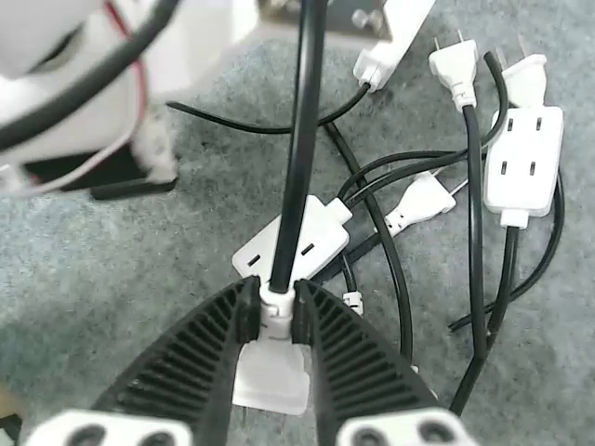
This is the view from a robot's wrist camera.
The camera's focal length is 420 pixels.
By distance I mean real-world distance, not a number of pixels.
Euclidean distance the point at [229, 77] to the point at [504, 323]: 18.9 cm.
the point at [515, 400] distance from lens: 19.4 cm.
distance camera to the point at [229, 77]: 23.2 cm.
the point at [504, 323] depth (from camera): 20.1 cm.
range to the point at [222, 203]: 21.8 cm.
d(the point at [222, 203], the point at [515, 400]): 16.8 cm.
